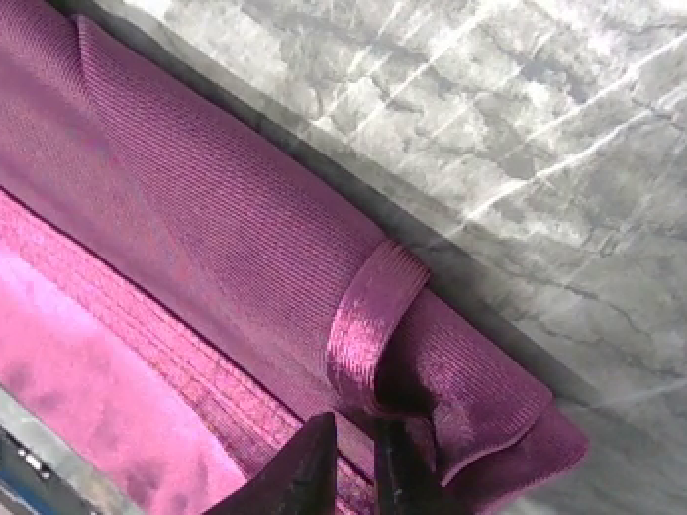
Question: So how far away from us is pixel (x=103, y=369) in this picture?
Answer: 21.0 cm

Question: Quick one: depth of pixel (x=668, y=424)?
Answer: 10.7 cm

Question: Give an estimate of the distance between pixel (x=103, y=369) and pixel (x=668, y=424).
Answer: 15.2 cm

